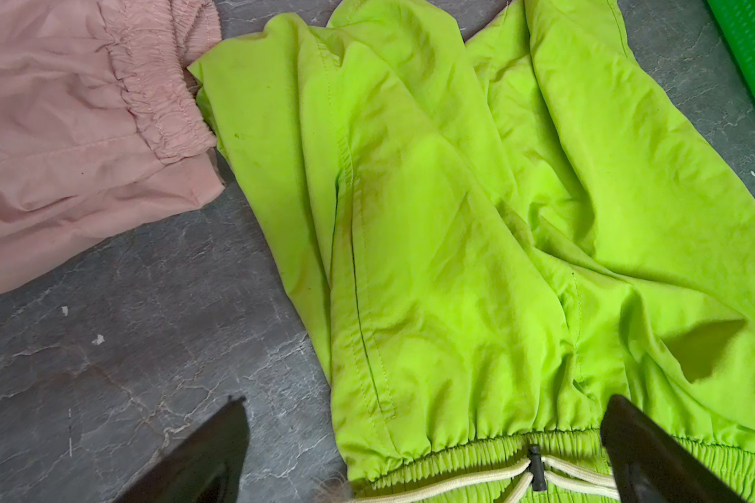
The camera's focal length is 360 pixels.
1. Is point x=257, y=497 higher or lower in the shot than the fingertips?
lower
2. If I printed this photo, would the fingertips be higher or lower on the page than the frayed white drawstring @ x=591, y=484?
higher
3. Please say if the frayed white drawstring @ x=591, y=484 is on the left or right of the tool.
right
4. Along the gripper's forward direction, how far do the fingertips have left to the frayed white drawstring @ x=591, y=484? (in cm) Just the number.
6.8
